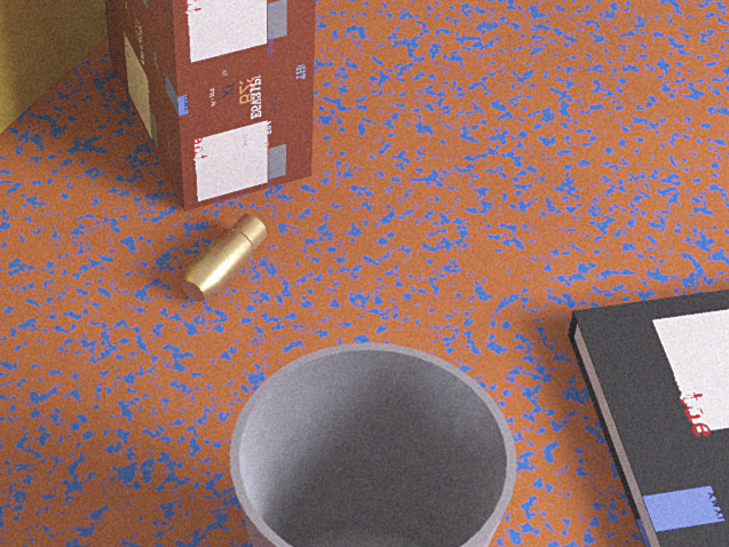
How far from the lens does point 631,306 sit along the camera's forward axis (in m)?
0.682

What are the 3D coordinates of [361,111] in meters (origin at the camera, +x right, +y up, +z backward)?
(-0.002, 0.073, -0.773)

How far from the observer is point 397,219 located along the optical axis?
731 mm

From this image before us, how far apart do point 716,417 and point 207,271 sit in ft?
0.680

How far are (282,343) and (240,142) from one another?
0.089m

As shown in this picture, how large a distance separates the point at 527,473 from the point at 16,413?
197mm

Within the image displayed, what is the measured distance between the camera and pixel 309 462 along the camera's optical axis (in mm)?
594

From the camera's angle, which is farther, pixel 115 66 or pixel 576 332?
pixel 115 66

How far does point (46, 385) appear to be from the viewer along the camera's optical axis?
666 millimetres

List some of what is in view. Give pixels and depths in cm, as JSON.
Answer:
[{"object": "plug", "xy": [223, 259], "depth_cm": 69.1}]

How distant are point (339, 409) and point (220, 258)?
0.422 ft

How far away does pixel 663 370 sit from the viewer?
26.04 inches

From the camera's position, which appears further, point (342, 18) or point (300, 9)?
point (342, 18)

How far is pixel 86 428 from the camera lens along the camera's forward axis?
0.653 m

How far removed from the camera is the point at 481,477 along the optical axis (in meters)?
0.567

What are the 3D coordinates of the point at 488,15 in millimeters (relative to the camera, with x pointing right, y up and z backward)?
(59, 124, -820)

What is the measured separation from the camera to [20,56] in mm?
743
